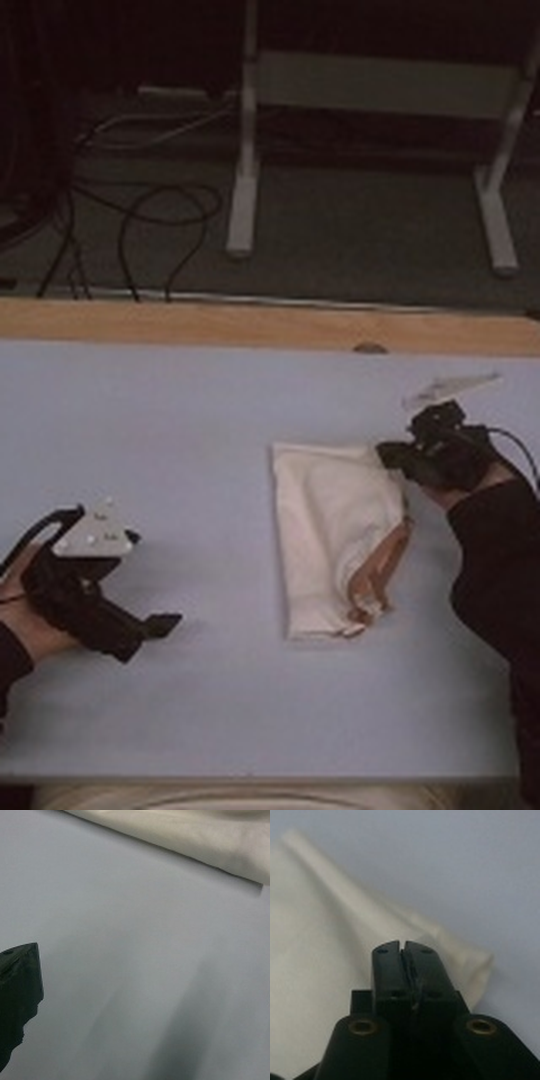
Query: Determine whether the spot at pixel (419, 1004) or the spot at pixel (293, 1000) is closer to the camera.
Result: The spot at pixel (419, 1004)
Query: How far into the scene is the spot at pixel (336, 946), counting from the camera?
Result: About 0.170m
Query: What's the distance from my viewpoint to the spot at pixel (349, 844)?
Result: About 0.200m
Query: How far is the spot at pixel (419, 1004) from the spot at pixel (321, 900)?
Result: About 0.116m
